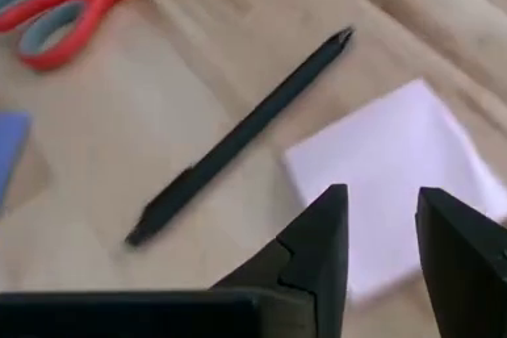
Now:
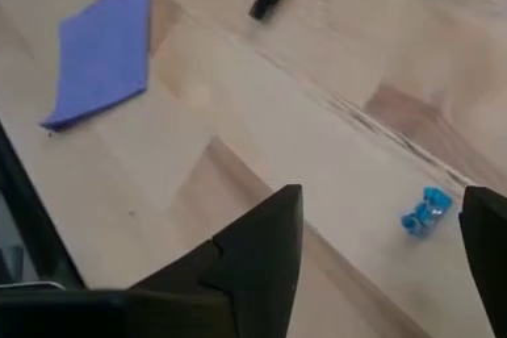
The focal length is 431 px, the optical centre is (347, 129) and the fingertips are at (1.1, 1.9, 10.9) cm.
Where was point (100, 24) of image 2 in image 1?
out of view
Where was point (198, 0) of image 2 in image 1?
[76, 179]
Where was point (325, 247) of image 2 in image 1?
out of view
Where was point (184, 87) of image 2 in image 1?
[23, 274]
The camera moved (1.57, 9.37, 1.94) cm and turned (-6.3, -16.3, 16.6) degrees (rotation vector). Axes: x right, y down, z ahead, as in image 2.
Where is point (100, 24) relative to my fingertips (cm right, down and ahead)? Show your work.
Same point in image 1: out of view, so can't triangulate
Depth by eye ≈ 25.2 cm
Right of the camera ≈ -14.6 cm
Down from the camera ≈ -6.2 cm
Offset = (right, down, depth) − fingertips = (-14.6, -6.2, 25.2) − (1.1, 1.9, 10.9) = (-15.7, -8.1, 14.3) cm
Between the fingers? no
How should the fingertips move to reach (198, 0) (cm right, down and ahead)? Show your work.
Same point in image 1: (76, 179)
Lens distortion: small
With the camera's turn undone = (76, 179) rotated by (6.3, 16.3, -16.6) degrees = (241, 178)
Disparity in y = 178 − 0 = 178 px
Pixels from centre = 178 − 129 = 49 px
Depth = (focal length × move down − pixels from centre × move ahead) / disparity = (431 × 9.37 − 49 × 1.94) / 178 = (4038.47 − 95.06) / 178 = 3943.41 / 178 = 22.2 cm
Right of the camera = (x − centre x) × depth / focal length = (198 − 347) × 22.2 / 431 = -7.7 cm
Down from the camera = (y − centre y) × depth / focal length = (0 − 129) × 22.2 / 431 = -6.6 cm
Offset = (right, down, depth) − fingertips = (-7.7, -6.6, 22.2) − (1.1, 1.9, 10.9) = (-8.8, -8.5, 11.3) cm
Between the fingers? no
